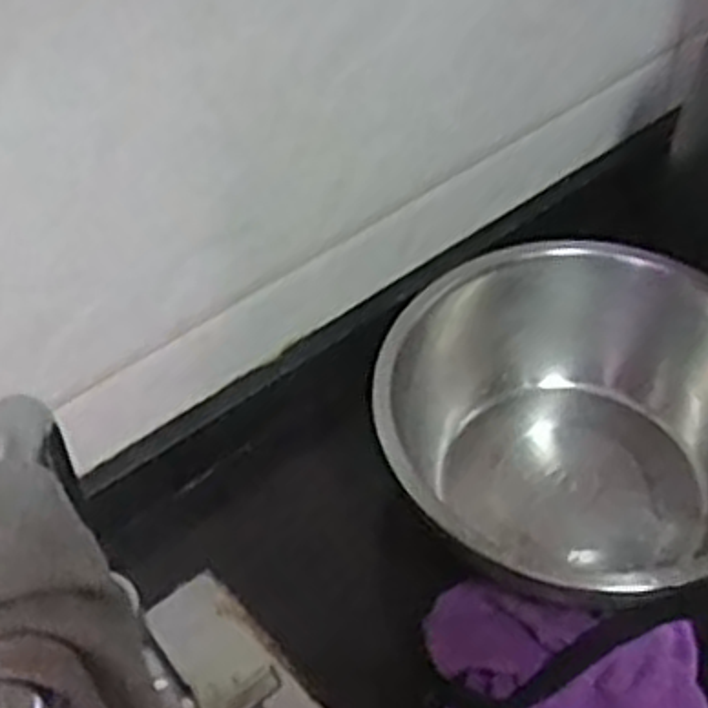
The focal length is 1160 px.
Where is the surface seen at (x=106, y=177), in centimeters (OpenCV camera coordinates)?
(-12.2, -8.7, 58.4)

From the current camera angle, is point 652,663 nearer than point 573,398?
Yes

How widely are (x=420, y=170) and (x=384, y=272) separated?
0.073 metres

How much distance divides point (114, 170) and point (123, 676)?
0.929ft

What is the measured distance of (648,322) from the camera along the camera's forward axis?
76.1 centimetres

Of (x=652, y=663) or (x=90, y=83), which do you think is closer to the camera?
(x=90, y=83)

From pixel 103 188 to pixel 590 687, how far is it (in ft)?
1.195

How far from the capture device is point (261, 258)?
694 mm

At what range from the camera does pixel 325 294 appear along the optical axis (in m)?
0.746

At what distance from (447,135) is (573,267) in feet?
0.374

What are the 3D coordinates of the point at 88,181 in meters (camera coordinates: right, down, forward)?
(-0.129, -0.084, 0.578)

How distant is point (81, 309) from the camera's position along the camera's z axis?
62.0cm

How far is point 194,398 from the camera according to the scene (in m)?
0.712

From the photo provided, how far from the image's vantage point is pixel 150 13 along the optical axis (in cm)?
54.0

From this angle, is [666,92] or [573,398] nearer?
[573,398]

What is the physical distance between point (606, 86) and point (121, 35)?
422 millimetres

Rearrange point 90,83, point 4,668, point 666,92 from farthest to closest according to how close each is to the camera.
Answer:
point 666,92
point 90,83
point 4,668

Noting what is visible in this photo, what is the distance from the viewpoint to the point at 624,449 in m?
0.768

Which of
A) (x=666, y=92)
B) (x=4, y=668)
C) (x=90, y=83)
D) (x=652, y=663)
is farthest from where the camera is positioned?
(x=666, y=92)

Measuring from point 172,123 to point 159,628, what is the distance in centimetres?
29.3

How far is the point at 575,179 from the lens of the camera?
85.2 cm

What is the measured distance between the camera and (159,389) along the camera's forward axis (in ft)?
2.258

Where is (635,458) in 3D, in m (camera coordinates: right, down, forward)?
(0.189, 0.070, 0.765)
